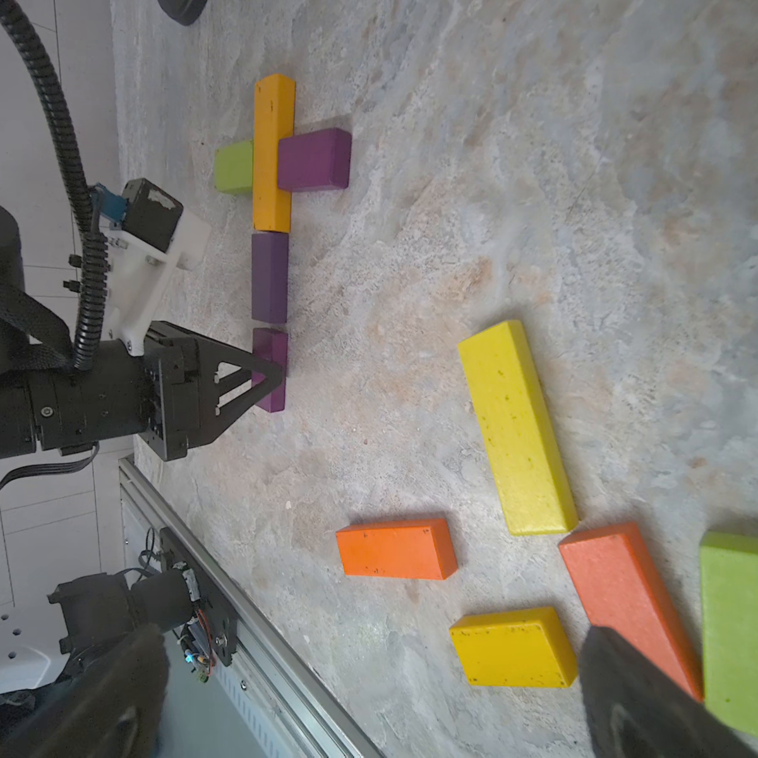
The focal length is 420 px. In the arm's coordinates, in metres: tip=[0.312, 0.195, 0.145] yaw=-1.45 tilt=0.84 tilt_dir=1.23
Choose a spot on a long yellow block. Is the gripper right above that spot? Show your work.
Long yellow block: pixel (498, 364)
Spot straight below the gripper: (591, 496)
Offset right in the picture ≈ -0.038 m
Offset up in the picture ≈ 0.054 m
Picture right, in the arm's axes = (cos(yaw), sin(yaw)) = (cos(-1.45), sin(-1.45)) = (0.121, -0.993)
Picture up, in the arm's axes = (-sin(yaw), cos(yaw)) = (0.993, 0.121)
Move = offset right * picture right + offset up * picture up = -0.038 * (0.121, -0.993) + 0.054 * (0.993, 0.121) = (0.049, 0.044) m
New position = tip + move = (0.312, 0.195) + (0.049, 0.044) = (0.361, 0.239) m
Length of the move = sqrt(0.049^2 + 0.044^2) = 0.066 m
Lined up (within 0.02 m)? 0.066 >= 0.02, so no
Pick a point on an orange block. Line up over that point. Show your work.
Orange block: pixel (393, 548)
Spot straight below the gripper: (591, 496)
Offset right in the picture ≈ -0.106 m
Offset up in the picture ≈ -0.055 m
Picture right, in the arm's axes = (cos(yaw), sin(yaw)) = (cos(-1.45), sin(-1.45)) = (0.121, -0.993)
Picture up, in the arm's axes = (-sin(yaw), cos(yaw)) = (0.993, 0.121)
Move = offset right * picture right + offset up * picture up = -0.106 * (0.121, -0.993) + (-0.055) * (0.993, 0.121) = (-0.067, 0.099) m
New position = tip + move = (0.312, 0.195) + (-0.067, 0.099) = (0.245, 0.294) m
Length of the move = sqrt((-0.067)^2 + 0.099^2) = 0.120 m
Lined up before moving (within 0.02 m)? 0.120 >= 0.02, so no
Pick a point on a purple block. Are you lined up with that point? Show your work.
Purple block: pixel (312, 156)
Spot straight below the gripper: (591, 496)
Offset right in the picture ≈ -0.170 m
Offset up in the picture ≈ 0.173 m
Picture right, in the arm's axes = (cos(yaw), sin(yaw)) = (cos(-1.45), sin(-1.45)) = (0.121, -0.993)
Picture up, in the arm's axes = (-sin(yaw), cos(yaw)) = (0.993, 0.121)
Move = offset right * picture right + offset up * picture up = -0.170 * (0.121, -0.993) + 0.173 * (0.993, 0.121) = (0.151, 0.190) m
New position = tip + move = (0.312, 0.195) + (0.151, 0.190) = (0.463, 0.385) m
Length of the move = sqrt(0.151^2 + 0.190^2) = 0.243 m
Lined up (within 0.02 m)? 0.243 >= 0.02, so no
